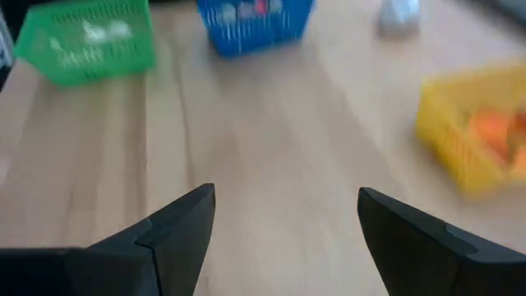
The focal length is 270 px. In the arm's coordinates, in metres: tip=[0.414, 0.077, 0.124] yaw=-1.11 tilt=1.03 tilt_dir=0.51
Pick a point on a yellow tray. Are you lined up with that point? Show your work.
Yellow tray: at (488, 87)
Going straight down, the gripper lands at: (292, 273)
Offset right in the picture ≈ 0.217 m
Offset up in the picture ≈ 0.169 m
Picture right, in the arm's axes = (cos(yaw), sin(yaw)) = (cos(-1.11), sin(-1.11)) = (0.445, -0.896)
Picture up, in the arm's axes = (-sin(yaw), cos(yaw)) = (0.896, 0.445)
Move = offset right × picture right + offset up × picture up = 0.217 × (0.445, -0.896) + 0.169 × (0.896, 0.445) = (0.248, -0.119) m
New position = tip + move = (0.414, 0.077) + (0.248, -0.119) = (0.662, -0.042) m
Length of the move = √(0.248² + (-0.119)²) = 0.275 m
Lined up (within 0.02 m)? 0.275 ≥ 0.02, so no
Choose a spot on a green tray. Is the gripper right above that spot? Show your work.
Green tray: at (74, 60)
Going straight down, the gripper lands at: (292, 273)
Offset right in the picture ≈ -0.243 m
Offset up in the picture ≈ 0.226 m
Picture right, in the arm's axes = (cos(yaw), sin(yaw)) = (cos(-1.11), sin(-1.11)) = (0.445, -0.896)
Picture up, in the arm's axes = (-sin(yaw), cos(yaw)) = (0.896, 0.445)
Move = offset right × picture right + offset up × picture up = -0.243 × (0.445, -0.896) + 0.226 × (0.896, 0.445) = (0.094, 0.318) m
New position = tip + move = (0.414, 0.077) + (0.094, 0.318) = (0.508, 0.395) m
Length of the move = √(0.094² + 0.318²) = 0.332 m
Lined up (within 0.02 m)? 0.332 ≥ 0.02, so no
